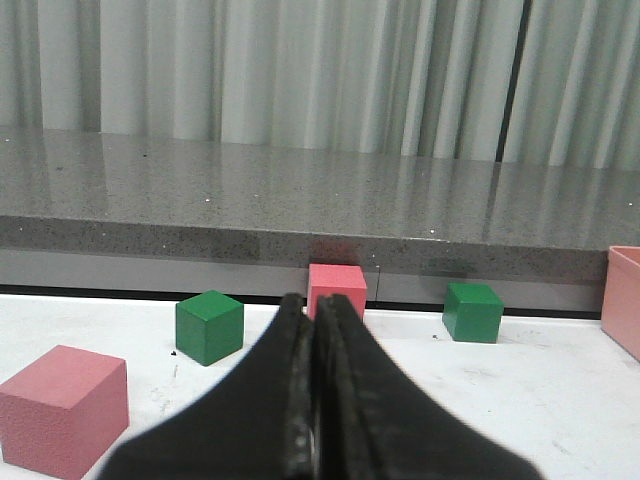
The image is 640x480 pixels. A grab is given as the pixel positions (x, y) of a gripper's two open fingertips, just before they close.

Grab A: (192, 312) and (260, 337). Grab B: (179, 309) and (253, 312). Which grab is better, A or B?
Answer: A

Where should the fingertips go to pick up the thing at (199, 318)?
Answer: [[169, 331], [250, 333]]

